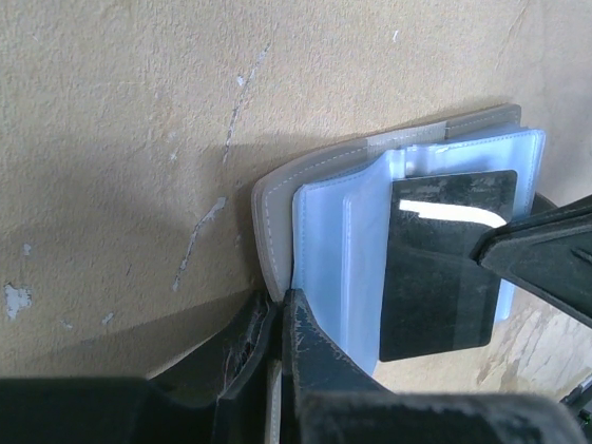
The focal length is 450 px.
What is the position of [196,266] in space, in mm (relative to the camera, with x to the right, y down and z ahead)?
(-29, 13, 133)

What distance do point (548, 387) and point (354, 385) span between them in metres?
0.40

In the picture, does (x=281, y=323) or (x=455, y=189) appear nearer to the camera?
(x=281, y=323)

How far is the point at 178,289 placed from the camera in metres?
0.13

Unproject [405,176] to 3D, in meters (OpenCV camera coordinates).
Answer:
(0.041, -0.017, 0.169)

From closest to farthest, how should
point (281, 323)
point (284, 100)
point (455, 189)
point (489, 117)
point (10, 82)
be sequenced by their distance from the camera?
point (10, 82) → point (281, 323) → point (284, 100) → point (455, 189) → point (489, 117)

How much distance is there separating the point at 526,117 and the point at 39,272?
0.735 ft

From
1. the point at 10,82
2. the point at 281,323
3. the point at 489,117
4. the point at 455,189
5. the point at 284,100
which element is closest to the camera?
the point at 10,82

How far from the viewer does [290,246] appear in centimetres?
14.2

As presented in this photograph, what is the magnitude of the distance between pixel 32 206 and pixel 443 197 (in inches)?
5.37

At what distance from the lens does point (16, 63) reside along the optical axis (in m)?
0.09

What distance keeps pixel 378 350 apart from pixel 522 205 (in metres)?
0.09

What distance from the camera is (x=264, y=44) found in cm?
12.6

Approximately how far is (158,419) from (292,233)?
0.347 feet

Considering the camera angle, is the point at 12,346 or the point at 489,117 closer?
the point at 12,346

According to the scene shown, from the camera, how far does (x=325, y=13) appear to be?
5.33 inches

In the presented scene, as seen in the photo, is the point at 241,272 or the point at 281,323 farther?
the point at 241,272

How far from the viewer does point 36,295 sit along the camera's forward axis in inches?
4.26

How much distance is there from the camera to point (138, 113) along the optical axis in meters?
0.11

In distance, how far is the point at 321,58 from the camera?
5.47 inches

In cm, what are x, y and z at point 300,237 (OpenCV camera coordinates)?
(0.1, 0.5, 14.1)

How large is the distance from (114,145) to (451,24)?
13.3 cm

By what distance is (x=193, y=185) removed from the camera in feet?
0.41
